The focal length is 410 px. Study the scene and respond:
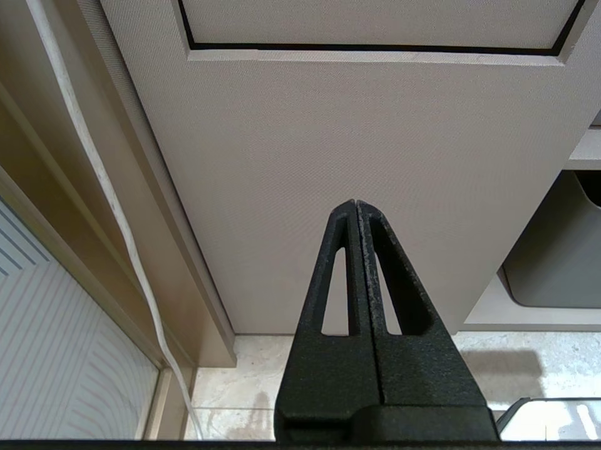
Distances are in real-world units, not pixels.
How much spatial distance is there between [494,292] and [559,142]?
451 mm

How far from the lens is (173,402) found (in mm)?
612

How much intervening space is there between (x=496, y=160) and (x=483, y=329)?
0.448 meters

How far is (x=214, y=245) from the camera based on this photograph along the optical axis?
1.677 feet

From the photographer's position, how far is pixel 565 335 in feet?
2.354

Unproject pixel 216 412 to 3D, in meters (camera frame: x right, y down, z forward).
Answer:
(-0.140, 0.314, 0.673)

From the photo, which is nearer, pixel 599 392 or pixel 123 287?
pixel 123 287

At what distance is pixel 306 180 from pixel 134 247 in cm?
17.3

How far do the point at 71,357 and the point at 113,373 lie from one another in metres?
0.094

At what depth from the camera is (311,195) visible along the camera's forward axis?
0.431m

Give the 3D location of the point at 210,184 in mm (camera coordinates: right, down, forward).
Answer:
(-93, -42, 424)

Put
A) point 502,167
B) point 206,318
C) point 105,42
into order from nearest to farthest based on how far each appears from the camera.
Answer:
point 105,42, point 502,167, point 206,318

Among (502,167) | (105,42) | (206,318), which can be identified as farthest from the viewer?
(206,318)

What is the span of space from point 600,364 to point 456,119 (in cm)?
62.4

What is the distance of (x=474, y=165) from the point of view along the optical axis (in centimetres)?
38.6

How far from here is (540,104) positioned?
328mm

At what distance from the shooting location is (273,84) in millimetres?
327

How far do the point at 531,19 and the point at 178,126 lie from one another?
295 millimetres

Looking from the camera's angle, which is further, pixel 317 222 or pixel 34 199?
pixel 317 222

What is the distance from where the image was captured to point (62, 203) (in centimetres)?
35.4

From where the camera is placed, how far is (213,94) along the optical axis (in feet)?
1.104

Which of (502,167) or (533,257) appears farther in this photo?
(533,257)

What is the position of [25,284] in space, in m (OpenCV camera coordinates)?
(-0.223, 0.048, 0.336)
